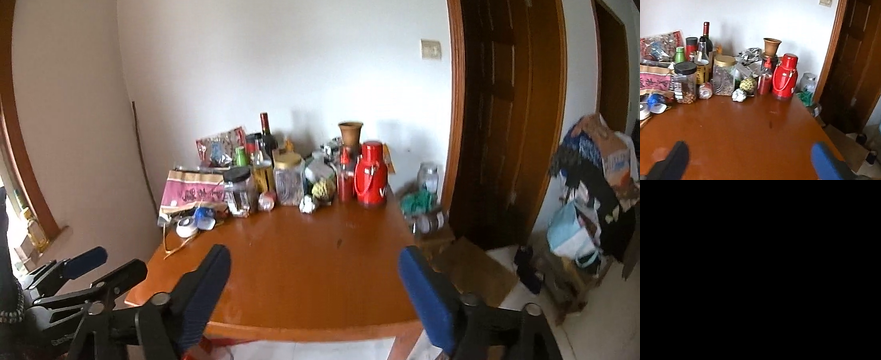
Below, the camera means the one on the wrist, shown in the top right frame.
Give me the width of the red thermos flask @ x=784, y=77, please. Measure in meters. Roughly is fine.

Something like 0.11 metres.

Roughly how long would you say the red thermos flask @ x=784, y=77 is (meters)? Roughly is fine.

0.20 metres, roughly.

